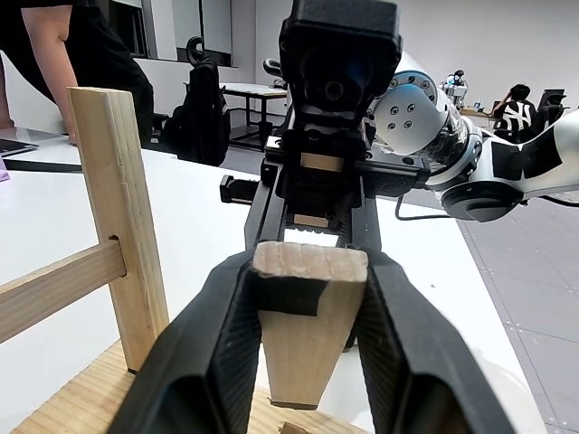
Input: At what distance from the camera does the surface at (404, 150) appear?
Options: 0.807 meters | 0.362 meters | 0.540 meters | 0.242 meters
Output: 0.242 meters
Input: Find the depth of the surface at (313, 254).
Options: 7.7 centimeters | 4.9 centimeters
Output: 7.7 centimeters
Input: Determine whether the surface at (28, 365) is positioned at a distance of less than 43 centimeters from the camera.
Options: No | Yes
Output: Yes
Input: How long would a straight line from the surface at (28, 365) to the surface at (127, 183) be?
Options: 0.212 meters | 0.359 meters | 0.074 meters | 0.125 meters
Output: 0.212 meters
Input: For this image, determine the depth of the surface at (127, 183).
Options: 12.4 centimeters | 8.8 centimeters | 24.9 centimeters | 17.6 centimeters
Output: 17.6 centimeters
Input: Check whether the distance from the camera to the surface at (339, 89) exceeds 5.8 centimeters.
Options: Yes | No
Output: Yes
